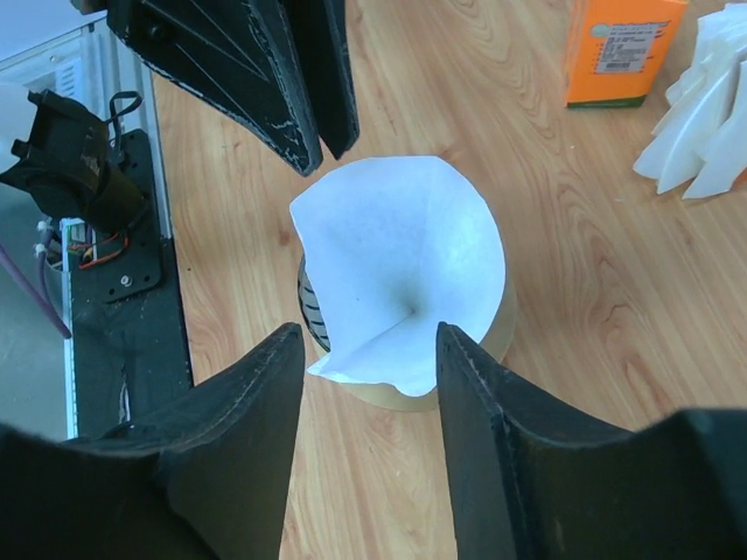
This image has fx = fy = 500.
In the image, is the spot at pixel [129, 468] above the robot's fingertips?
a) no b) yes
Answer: a
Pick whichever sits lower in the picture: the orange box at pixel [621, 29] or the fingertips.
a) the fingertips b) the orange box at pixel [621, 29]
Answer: a
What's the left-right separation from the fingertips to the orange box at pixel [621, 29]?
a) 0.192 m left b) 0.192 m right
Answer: b
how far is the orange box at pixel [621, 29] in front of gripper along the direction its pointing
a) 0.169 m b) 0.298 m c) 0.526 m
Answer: b
